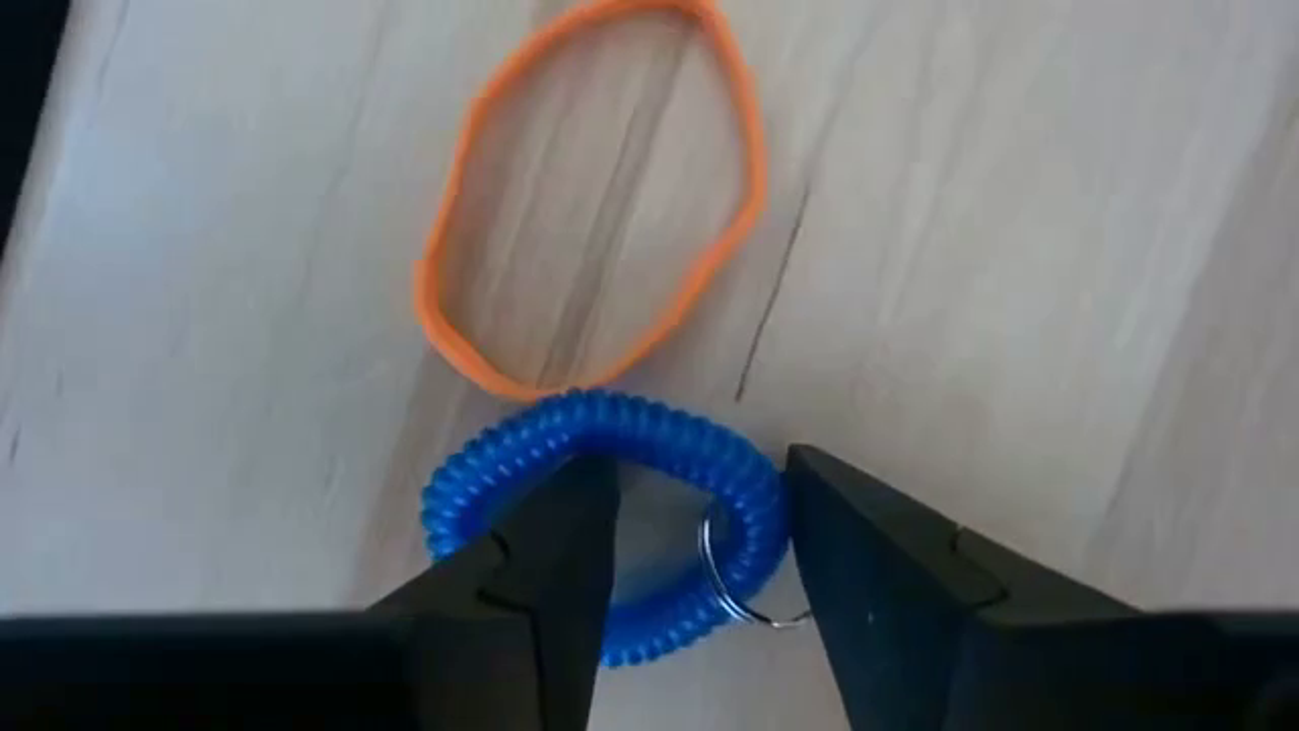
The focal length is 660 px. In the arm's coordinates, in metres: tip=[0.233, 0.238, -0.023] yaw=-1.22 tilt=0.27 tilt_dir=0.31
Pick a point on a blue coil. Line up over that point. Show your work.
Blue coil: pixel (583, 423)
Going straight down, the gripper lands at: (711, 474)
Error right in the image ≈ -0.019 m
Error up in the image ≈ 0.011 m
Image right, in the arm's axes = (cos(yaw), sin(yaw)) = (cos(-1.22), sin(-1.22)) = (0.344, -0.939)
Image up, in the arm's axes = (-sin(yaw), cos(yaw)) = (0.939, 0.344)
Move = error right * image right + error up * image up = -0.019 * (0.344, -0.939) + 0.011 * (0.939, 0.344) = (0.004, 0.022) m
Target = tip + move = (0.233, 0.238) + (0.004, 0.022) = (0.237, 0.260) m
Length of the move = sqrt(0.004^2 + 0.022^2) = 0.022 m
Already lined up (within 0.02 m)? 0.022 >= 0.02, so no
